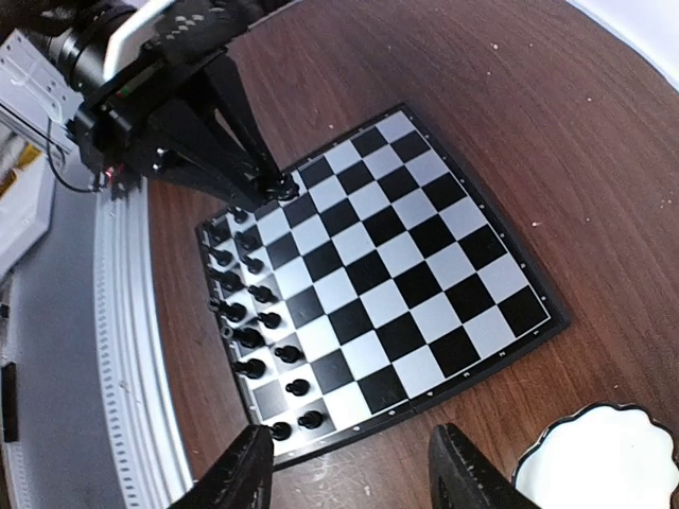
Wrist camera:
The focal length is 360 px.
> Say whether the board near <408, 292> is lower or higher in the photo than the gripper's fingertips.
Higher.
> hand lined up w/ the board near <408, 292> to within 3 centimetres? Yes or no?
No.
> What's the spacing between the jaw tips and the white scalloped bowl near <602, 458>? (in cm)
About 24.6 centimetres.
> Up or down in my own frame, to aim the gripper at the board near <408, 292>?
Down.
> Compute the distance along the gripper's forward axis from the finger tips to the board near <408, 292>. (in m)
About 0.191 metres.
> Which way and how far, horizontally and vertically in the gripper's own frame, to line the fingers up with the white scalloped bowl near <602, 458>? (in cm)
Right 19.6 centimetres, then down 13.8 centimetres.
